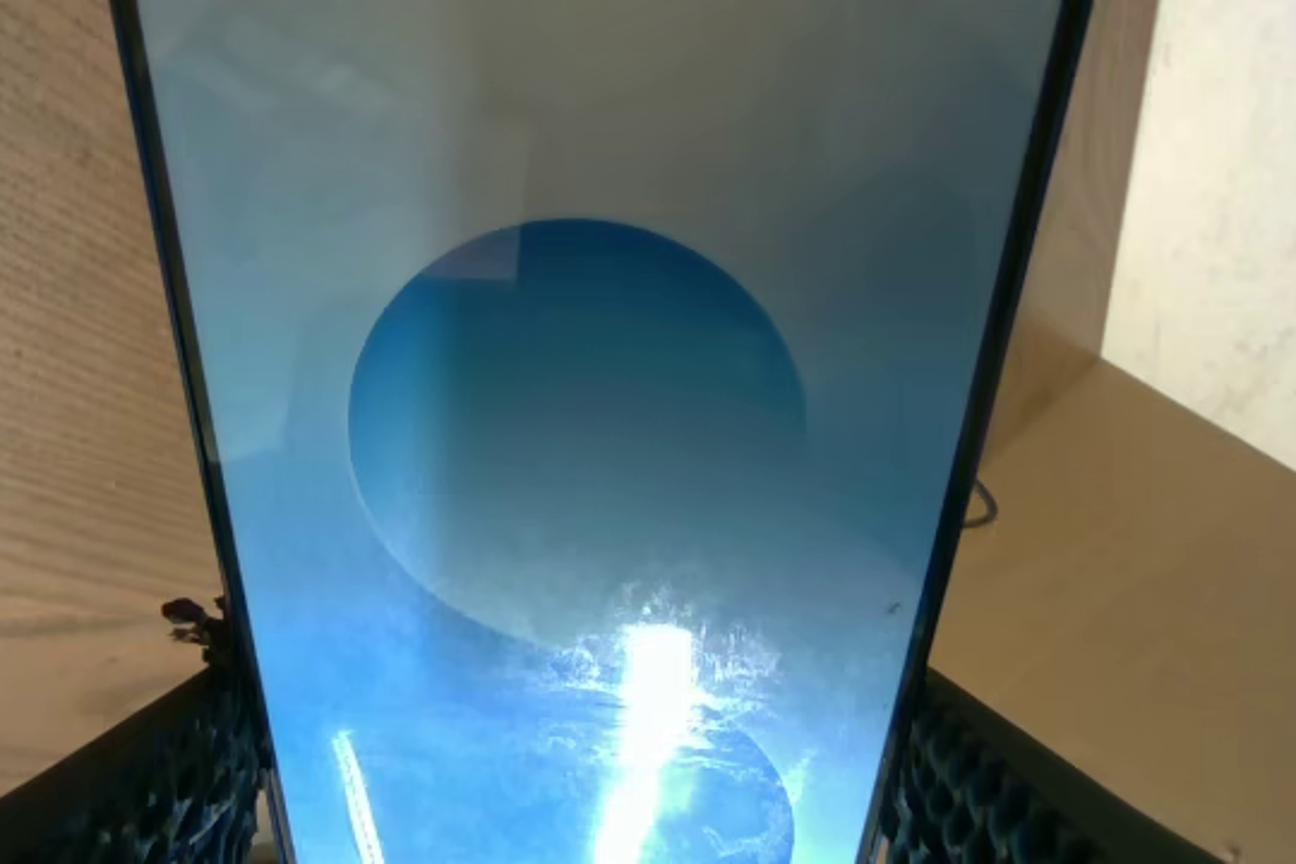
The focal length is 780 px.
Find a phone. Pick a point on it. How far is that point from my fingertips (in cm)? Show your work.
Where the fingertips would meet: at (574, 709), depth ≈ 9.5 cm
Phone: at (594, 243), depth ≈ 6.7 cm
Forward = object depth - fingertip depth = 6.7 - 9.5 = -2.8 cm
Right of the fingertips ≈ 0.2 cm
Down from the fingertips ≈ -5.0 cm
Straight-line distance = √(forward² + right² + down²) = √((-2.8)² + 0.2² + (-5.0)²) = 5.7 cm
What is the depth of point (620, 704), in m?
0.086
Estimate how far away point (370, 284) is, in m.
0.069
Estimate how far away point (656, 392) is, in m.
0.072
